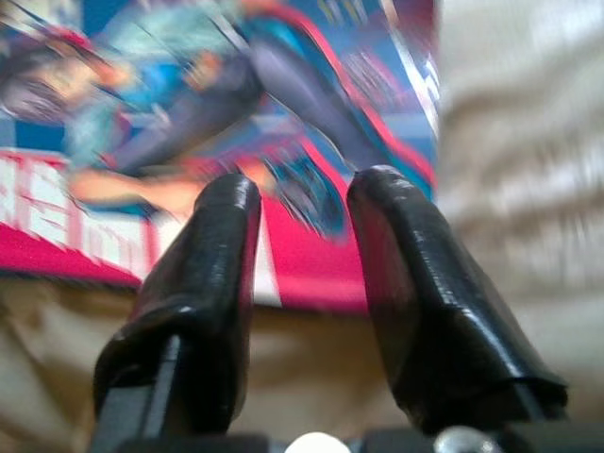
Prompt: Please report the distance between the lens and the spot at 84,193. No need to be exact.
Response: It's 15 cm away.

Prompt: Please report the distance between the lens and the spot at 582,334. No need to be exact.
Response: It's 13 cm away.

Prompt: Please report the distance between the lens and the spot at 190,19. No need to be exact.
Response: It's 18 cm away.

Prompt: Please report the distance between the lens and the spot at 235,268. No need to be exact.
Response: It's 6 cm away.

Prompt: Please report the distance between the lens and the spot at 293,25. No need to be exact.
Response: It's 17 cm away.

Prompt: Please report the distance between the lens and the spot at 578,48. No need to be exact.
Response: It's 16 cm away.

